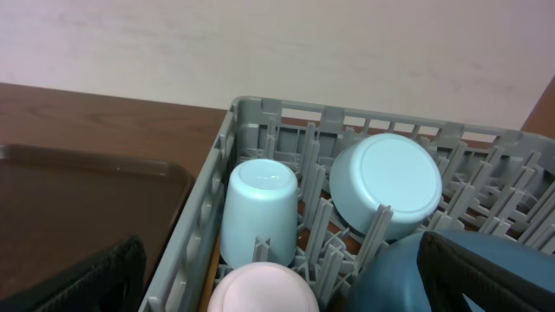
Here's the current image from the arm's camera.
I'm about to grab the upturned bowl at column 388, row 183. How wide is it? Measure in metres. 0.113 metres.
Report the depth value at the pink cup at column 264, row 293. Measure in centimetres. 14.6 centimetres.
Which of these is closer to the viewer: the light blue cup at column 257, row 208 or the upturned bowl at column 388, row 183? The light blue cup.
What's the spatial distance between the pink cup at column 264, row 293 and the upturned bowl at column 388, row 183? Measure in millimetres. 182 millimetres.
